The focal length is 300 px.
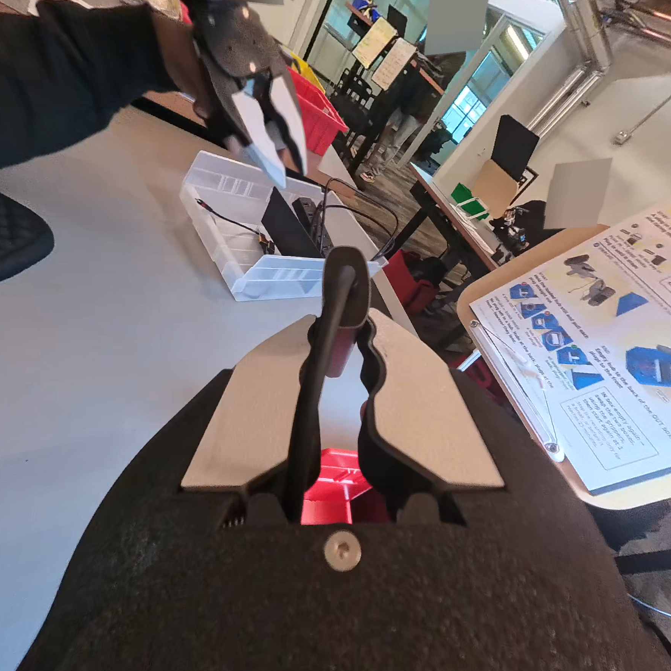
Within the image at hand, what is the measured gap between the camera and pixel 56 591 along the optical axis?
0.667 ft

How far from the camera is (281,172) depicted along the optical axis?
1.101 ft

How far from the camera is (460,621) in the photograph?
1.64 inches

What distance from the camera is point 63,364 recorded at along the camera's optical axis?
284 mm

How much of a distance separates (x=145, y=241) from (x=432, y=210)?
2.08 meters

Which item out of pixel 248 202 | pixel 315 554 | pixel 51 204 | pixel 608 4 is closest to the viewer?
pixel 315 554

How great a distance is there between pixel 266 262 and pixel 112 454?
9.97 inches

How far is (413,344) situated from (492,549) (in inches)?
2.57

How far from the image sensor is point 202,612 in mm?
43

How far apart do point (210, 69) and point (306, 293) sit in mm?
311

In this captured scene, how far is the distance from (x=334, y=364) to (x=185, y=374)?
0.26 m

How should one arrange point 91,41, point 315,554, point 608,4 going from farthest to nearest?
1. point 608,4
2. point 91,41
3. point 315,554

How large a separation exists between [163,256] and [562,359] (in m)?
0.56

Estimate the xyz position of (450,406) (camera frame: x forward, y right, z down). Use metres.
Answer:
(0.081, 0.031, 0.019)

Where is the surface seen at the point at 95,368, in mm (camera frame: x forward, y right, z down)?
(295, -227, 31)

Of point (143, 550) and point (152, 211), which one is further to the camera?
point (152, 211)

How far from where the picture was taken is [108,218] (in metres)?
0.41

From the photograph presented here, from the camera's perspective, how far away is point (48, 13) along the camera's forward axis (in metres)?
0.27

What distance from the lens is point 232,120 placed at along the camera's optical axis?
29.2 cm

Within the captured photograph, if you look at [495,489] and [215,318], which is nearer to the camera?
[495,489]

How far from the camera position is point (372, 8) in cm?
297.6

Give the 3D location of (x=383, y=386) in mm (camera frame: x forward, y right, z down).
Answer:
(88, 14, 15)
